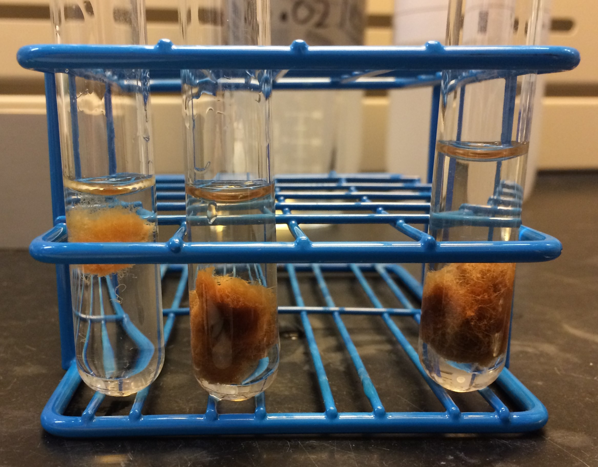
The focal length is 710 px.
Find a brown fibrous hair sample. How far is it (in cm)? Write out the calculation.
Pixel: (229, 326)
Edge pixels: (226, 383), (233, 277)
Span in the image = √((233 - 226)² + (383 - 277)²) = 106 px
Actual span ≈ 2.1 cm
Distance = focal length · actual span / span in the image = 710 · 2.1 / 106 = 14.1 cm
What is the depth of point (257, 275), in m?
0.143
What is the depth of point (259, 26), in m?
0.138
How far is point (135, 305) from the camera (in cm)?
14.5
